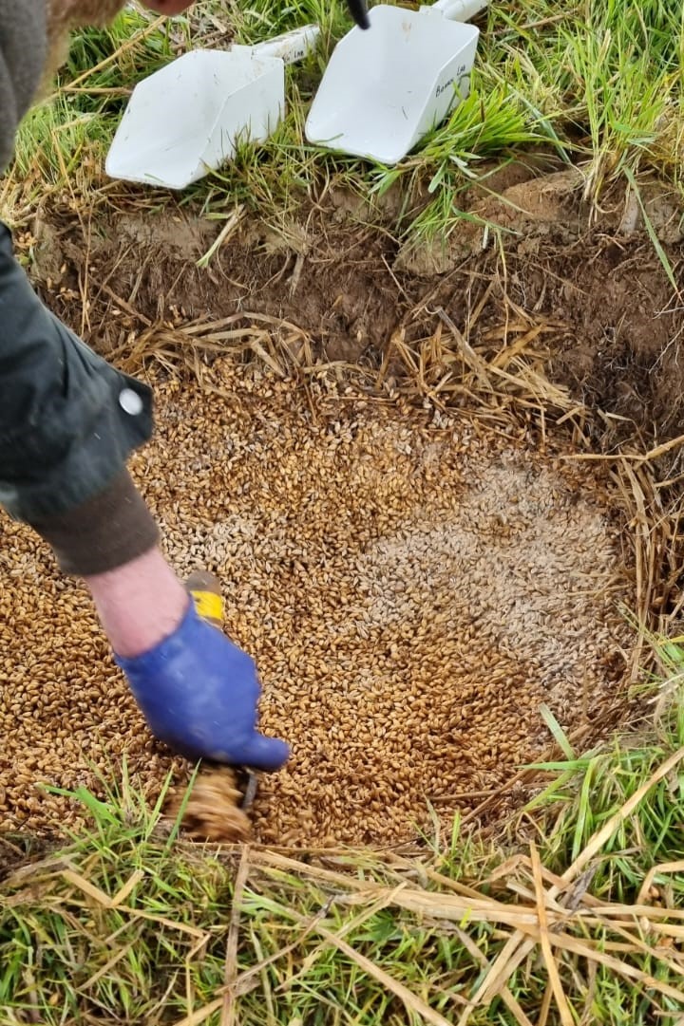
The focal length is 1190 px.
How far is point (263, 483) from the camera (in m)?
1.320
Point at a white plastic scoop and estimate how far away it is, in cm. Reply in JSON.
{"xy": [204, 111], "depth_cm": 130.1}
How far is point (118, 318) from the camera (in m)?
1.338
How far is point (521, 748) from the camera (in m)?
1.136
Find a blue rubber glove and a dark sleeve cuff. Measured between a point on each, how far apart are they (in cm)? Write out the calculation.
Blue rubber glove: at (203, 697), depth: about 95.6 cm
Dark sleeve cuff: at (101, 531), depth: about 90.1 cm
Gap in the image plane: about 15.2 cm
Depth gap = 95.6 - 90.1 = 5.5 cm
Straight-line distance = sqrt(gap in the image plane^2 + depth gap^2) = sqrt(15.2^2 + 5.5^2) = 16.2 cm
